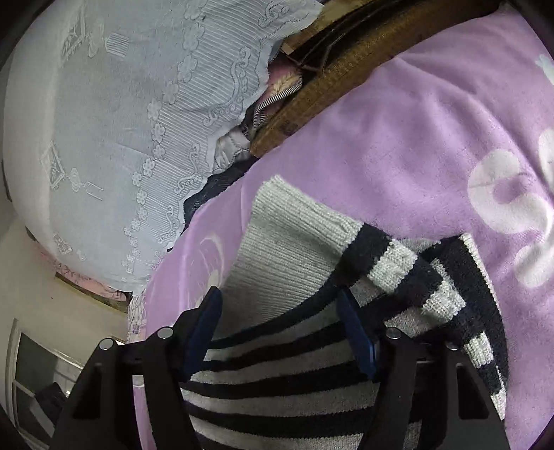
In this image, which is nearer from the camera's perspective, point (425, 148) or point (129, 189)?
point (425, 148)

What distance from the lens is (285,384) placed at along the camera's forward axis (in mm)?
115

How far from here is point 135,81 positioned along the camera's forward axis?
0.975 ft

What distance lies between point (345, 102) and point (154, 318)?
1.917ft

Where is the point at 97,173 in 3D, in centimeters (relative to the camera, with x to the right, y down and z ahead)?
(-52.3, -15.7, 46.4)

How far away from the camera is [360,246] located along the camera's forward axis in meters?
0.10

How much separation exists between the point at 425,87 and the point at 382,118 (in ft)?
0.14

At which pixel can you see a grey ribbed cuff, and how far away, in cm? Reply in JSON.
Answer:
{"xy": [290, 242], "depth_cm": 12.0}

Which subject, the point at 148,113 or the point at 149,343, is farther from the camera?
the point at 148,113

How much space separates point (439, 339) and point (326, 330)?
0.216 ft

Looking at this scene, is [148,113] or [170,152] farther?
[170,152]

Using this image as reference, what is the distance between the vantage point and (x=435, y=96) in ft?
0.30

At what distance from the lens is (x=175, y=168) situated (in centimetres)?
48.1

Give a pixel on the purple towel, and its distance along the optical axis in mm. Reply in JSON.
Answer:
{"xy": [438, 143], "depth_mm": 93}

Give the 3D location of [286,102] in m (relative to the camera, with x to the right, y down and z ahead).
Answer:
(0.017, -0.229, 0.364)

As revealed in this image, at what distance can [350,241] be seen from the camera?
0.10 meters

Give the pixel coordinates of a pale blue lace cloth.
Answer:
[138,118]

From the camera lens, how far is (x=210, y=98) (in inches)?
13.06

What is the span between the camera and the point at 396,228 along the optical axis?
0.368ft
